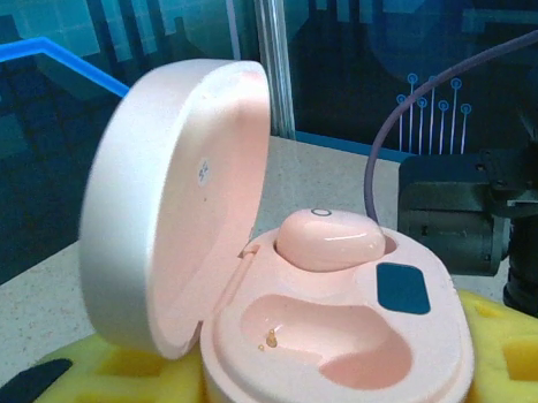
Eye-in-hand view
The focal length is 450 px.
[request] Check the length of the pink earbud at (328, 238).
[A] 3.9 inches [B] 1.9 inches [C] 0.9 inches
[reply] [C] 0.9 inches
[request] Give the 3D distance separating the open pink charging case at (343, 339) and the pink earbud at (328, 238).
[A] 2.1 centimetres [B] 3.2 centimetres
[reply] [A] 2.1 centimetres
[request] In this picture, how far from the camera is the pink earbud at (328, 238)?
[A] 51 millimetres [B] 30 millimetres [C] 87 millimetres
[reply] [C] 87 millimetres
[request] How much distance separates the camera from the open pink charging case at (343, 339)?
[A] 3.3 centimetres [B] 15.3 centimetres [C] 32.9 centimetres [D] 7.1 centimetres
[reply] [D] 7.1 centimetres
